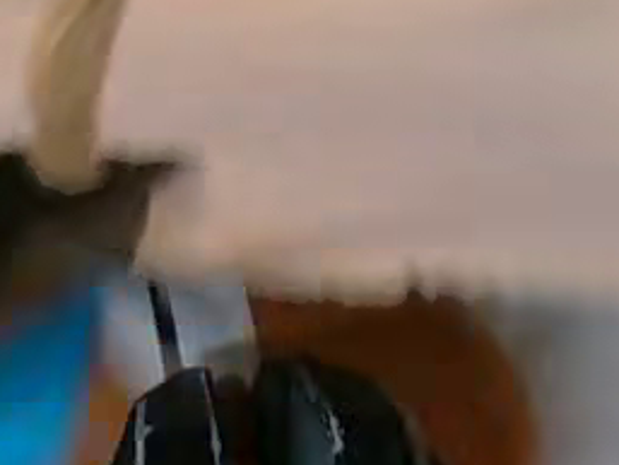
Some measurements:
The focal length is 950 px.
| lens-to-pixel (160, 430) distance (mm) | 77 |
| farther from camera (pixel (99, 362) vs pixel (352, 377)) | pixel (99, 362) |
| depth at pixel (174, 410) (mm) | 80 |
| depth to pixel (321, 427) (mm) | 78 |
